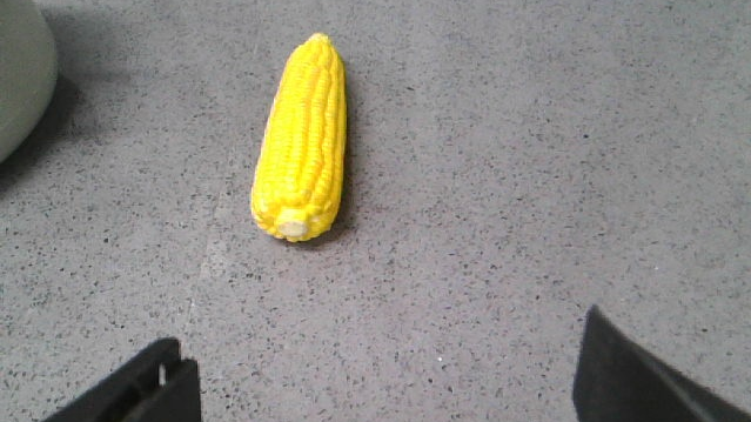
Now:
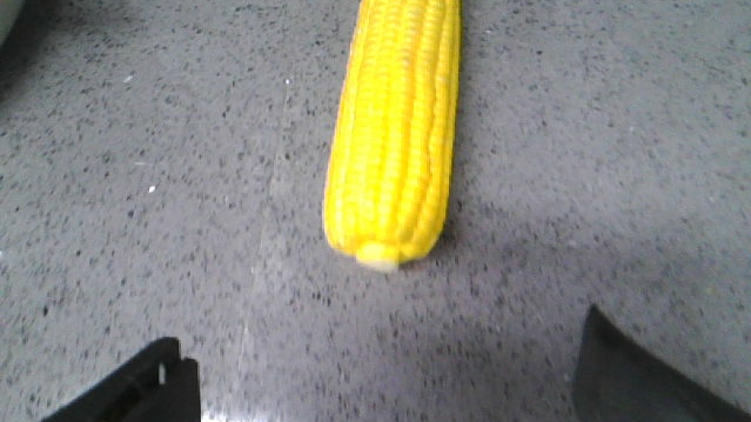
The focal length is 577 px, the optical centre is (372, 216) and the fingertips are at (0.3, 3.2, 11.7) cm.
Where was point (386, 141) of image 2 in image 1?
[291, 143]
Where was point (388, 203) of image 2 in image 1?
[292, 175]
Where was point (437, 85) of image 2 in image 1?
[327, 117]
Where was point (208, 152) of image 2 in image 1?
[169, 197]
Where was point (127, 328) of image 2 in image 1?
[96, 314]
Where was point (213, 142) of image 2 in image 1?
[172, 191]
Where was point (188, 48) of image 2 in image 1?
[157, 140]
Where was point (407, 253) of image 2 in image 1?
[311, 214]
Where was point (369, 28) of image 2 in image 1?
[280, 94]
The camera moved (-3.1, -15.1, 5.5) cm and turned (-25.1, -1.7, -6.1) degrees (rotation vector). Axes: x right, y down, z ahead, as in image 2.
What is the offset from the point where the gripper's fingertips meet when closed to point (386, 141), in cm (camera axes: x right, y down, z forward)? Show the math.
Match in image 1: (291, 143)
Lens distortion: small
With the camera's turn undone = (291, 143) rotated by (25.1, 1.7, 6.1) degrees = (321, -157)
Disparity in y = -157 - 141 = -298 px
Pixels from centre = -157 - 216 = -373 px
Depth = (focal length * move down - pixels from centre * move ahead) / disparity = (577 * (-15.1) - (-373) * 5.5) / (-298) = (-8712.7 - (-2051.5)) / (-298) = -6661.2 / (-298) = 22.4 cm
Right of the camera = (x - centre x) * depth / focal length = (386 - 372) * 22.4 / 577 = 0.5 cm
Down from the camera = (y - centre y) * depth / focal length = (141 - 216) * 22.4 / 577 = -2.9 cm
Offset = (right, down, depth) - fingertips = (0.5, -2.9, 22.4) - (0.3, 3.2, 11.7) = (0.2, -6.1, 10.7) cm
Between the fingers? no
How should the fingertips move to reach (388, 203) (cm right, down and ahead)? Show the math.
Match in image 1: (292, 175)
Lens distortion: small
With the camera's turn undone = (292, 175) rotated by (25.1, 1.7, 6.1) degrees = (320, -114)
Disparity in y = -114 - 203 = -317 px
Pixels from centre = -114 - 216 = -330 px
Depth = (focal length * move down - pixels from centre * move ahead) / disparity = (577 * (-15.1) - (-330) * 5.5) / (-317) = (-8712.7 - (-1815)) / (-317) = -6897.7 / (-317) = 21.8 cm
Right of the camera = (x - centre x) * depth / focal length = (388 - 372) * 21.8 / 577 = 0.6 cm
Down from the camera = (y - centre y) * depth / focal length = (203 - 216) * 21.8 / 577 = -0.5 cm
Offset = (right, down, depth) - fingertips = (0.6, -0.5, 21.8) - (0.3, 3.2, 11.7) = (0.3, -3.7, 10.1) cm
Between the fingers? no
